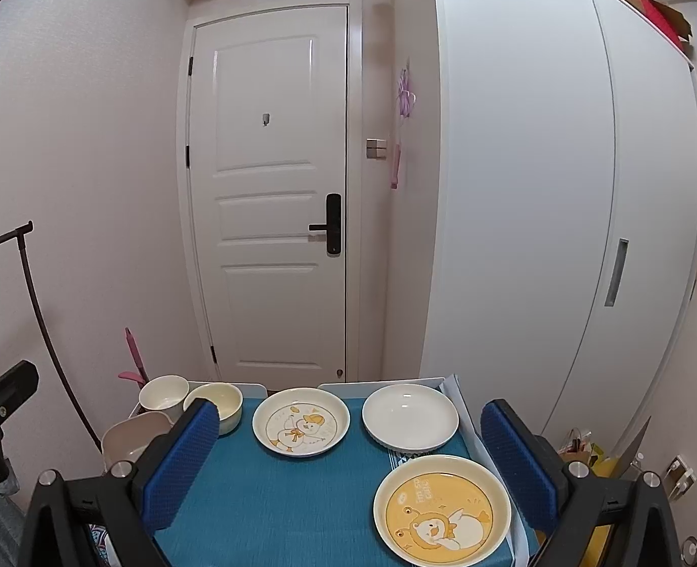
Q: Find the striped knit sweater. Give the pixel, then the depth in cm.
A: There isn't a striped knit sweater in this view.
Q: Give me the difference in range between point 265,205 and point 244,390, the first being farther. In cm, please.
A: 71.5 centimeters
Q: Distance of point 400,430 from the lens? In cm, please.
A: 50.5 centimeters
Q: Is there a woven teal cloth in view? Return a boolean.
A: true
